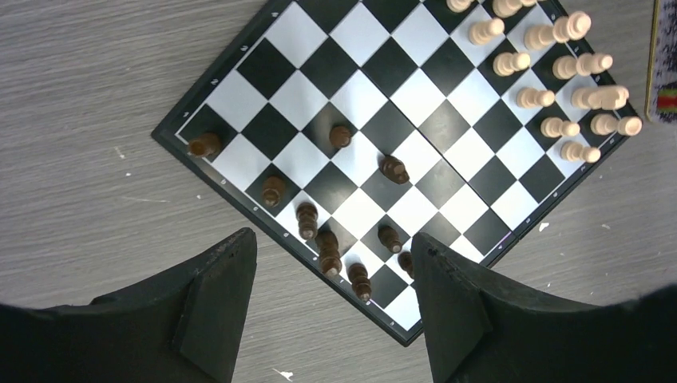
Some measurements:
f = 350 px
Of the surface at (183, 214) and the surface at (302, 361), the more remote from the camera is the surface at (302, 361).
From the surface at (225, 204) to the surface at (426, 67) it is 19.1 cm.
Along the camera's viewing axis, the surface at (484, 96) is 26.6 cm out.
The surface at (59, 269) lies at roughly 28.0 cm from the camera.
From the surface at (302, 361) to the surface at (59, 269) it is 22.2 cm.
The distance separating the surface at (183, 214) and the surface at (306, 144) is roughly 11.7 cm.
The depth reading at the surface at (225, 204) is 28.2 cm.
